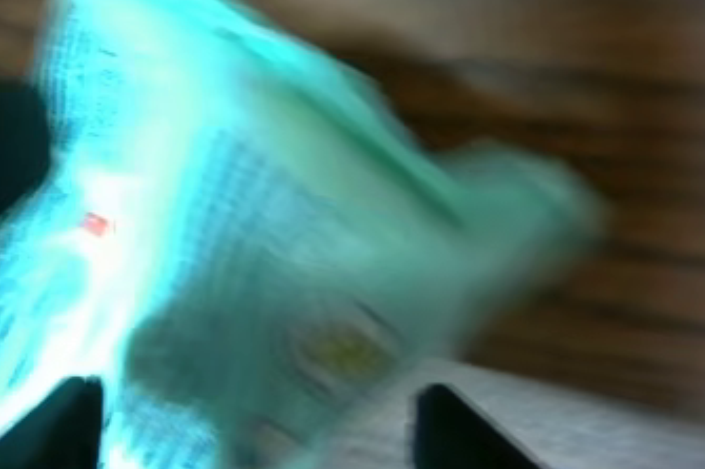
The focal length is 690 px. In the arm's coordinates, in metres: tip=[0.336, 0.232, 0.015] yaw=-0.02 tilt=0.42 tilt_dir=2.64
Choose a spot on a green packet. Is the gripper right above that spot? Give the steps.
Green packet: at (249, 255)
Where the gripper would land: (268, 406)
Gap right in the picture ≈ -0.002 m
Gap up in the picture ≈ 0.022 m
Picture right, in the arm's axes = (cos(yaw), sin(yaw)) = (cos(-0.02), sin(-0.02)) = (1.000, -0.020)
Picture up, in the arm's axes = (-sin(yaw), cos(yaw)) = (0.020, 1.000)
Move = gap right × picture right + gap up × picture up = -0.002 × (1.000, -0.020) + 0.022 × (0.020, 1.000) = (-0.002, 0.022) m
Goal = tip + move = (0.336, 0.232) + (-0.002, 0.022) = (0.334, 0.254) m
Length of the move = √((-0.002)² + 0.022²) = 0.022 m
Lined up (within 0.02 m)? 0.022 ≥ 0.02, so no
